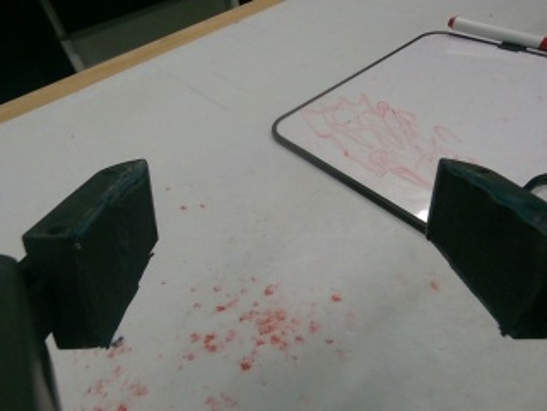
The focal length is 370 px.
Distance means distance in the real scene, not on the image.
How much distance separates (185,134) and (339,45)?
0.591 ft

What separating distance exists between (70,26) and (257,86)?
4.483ft

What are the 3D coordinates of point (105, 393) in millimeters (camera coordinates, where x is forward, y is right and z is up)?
(157, -72, -80)

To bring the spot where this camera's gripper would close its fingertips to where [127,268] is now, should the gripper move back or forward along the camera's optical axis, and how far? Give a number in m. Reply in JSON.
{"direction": "back", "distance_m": 0.021}

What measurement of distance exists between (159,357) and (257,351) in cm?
4.4

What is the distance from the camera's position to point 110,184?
8.8 cm

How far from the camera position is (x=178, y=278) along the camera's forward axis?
0.636 feet

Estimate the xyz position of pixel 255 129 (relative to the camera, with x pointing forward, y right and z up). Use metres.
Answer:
(0.278, -0.013, 0.057)

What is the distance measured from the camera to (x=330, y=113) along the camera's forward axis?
0.274 metres

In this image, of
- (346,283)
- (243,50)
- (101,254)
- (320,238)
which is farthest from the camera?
(243,50)

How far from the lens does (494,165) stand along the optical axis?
0.214 meters

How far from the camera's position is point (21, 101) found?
37.3 cm

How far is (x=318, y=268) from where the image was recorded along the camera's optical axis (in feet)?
0.612

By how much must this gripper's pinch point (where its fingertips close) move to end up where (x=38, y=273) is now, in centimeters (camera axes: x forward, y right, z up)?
(-3.8, -4.9, -1.7)

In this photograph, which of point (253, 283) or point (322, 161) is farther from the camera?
point (322, 161)

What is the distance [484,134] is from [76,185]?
276mm

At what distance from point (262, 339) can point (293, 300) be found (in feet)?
0.077

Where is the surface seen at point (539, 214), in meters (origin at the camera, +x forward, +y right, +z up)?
(0.075, 0.054, -0.002)

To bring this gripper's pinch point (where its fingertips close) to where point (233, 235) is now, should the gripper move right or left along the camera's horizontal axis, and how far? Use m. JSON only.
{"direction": "left", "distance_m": 0.027}

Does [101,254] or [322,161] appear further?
[322,161]

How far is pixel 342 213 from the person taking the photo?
0.209m

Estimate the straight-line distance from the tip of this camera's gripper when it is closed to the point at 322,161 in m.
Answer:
0.134

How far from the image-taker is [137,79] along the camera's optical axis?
0.370m

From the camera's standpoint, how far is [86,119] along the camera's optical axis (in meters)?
0.327

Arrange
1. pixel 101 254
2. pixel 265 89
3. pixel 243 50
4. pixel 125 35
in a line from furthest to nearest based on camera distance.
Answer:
1. pixel 125 35
2. pixel 243 50
3. pixel 265 89
4. pixel 101 254

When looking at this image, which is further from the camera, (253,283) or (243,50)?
(243,50)
